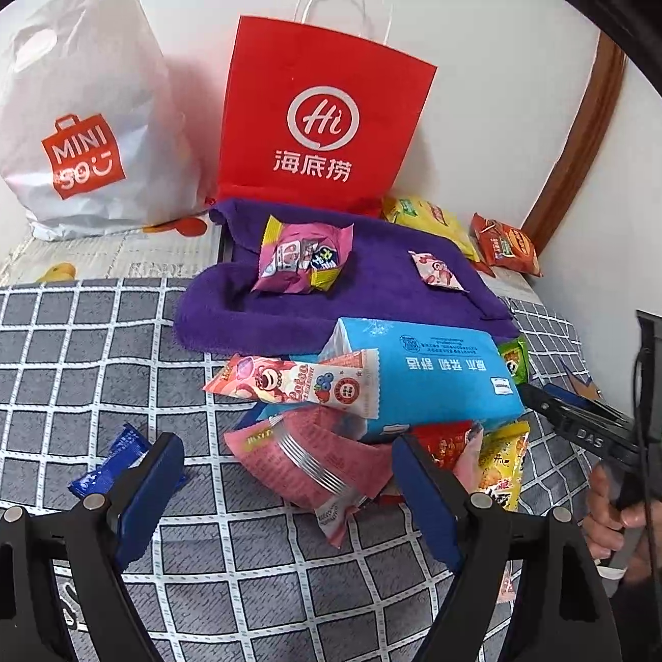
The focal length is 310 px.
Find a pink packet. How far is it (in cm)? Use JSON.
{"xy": [346, 385], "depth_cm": 17.2}
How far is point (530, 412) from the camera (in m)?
0.271
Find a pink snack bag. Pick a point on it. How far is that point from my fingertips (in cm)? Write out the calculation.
Where the fingertips would meet: pixel (287, 435), depth: about 13.1 cm
Pink snack bag: pixel (303, 258), depth: about 26.3 cm
Forward = object depth - fingertip depth = 26.3 - 13.1 = 13.2 cm
Right of the fingertips: about 1.4 cm
Down from the fingertips: about -11.7 cm
Distance = sqrt(forward^2 + right^2 + down^2) = sqrt(13.2^2 + 1.4^2 + (-11.7)^2) = 17.7 cm
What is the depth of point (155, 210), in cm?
32.3
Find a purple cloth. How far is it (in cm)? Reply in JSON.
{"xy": [224, 318], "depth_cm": 22.0}
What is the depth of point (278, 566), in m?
0.155
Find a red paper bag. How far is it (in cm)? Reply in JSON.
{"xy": [323, 109], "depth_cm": 27.2}
